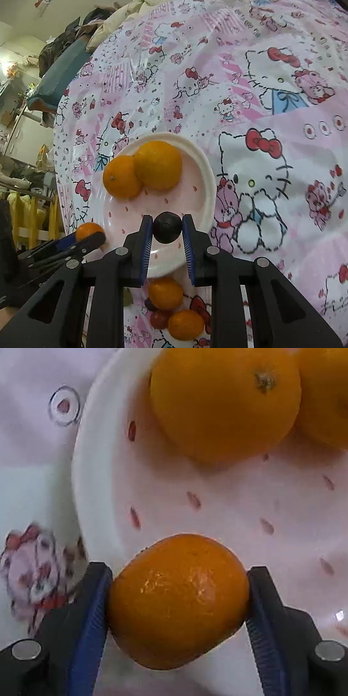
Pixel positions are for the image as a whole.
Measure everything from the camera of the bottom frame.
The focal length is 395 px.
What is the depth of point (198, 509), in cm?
17.4
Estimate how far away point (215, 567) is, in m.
0.107
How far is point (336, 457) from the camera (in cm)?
19.6
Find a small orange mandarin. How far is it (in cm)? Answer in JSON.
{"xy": [177, 600], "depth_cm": 9.8}
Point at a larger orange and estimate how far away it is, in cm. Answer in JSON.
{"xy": [225, 389], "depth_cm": 14.1}
